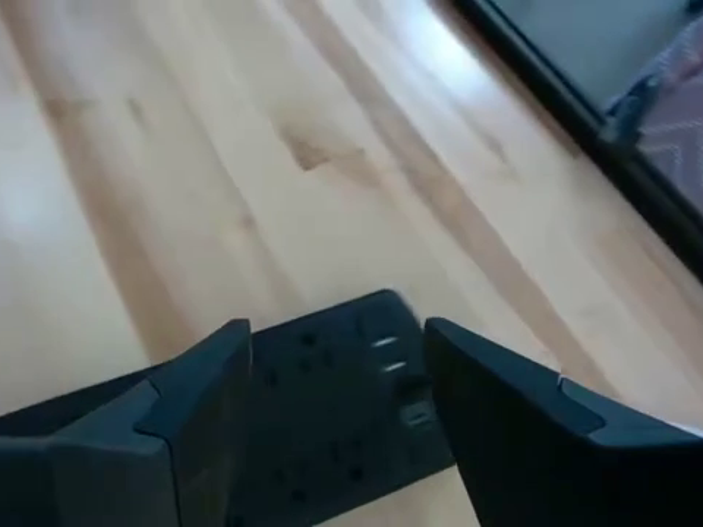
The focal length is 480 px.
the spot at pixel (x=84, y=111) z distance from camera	0.313 metres
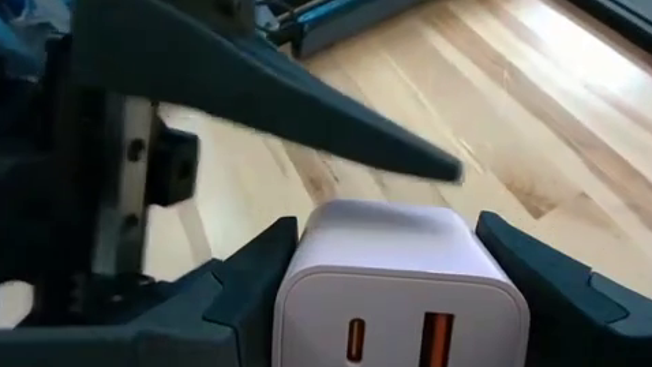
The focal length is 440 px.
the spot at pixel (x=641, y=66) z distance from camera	0.372 metres
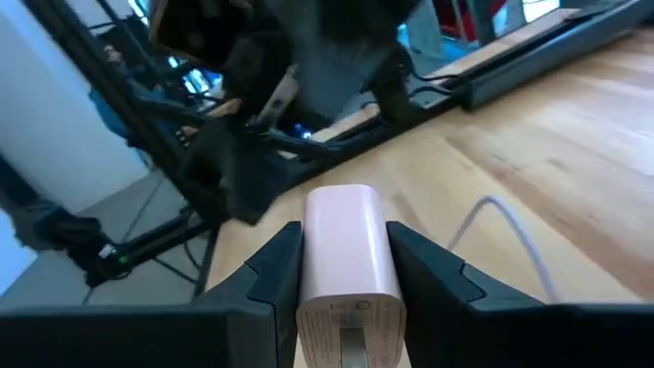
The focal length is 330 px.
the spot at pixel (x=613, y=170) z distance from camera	0.304 metres
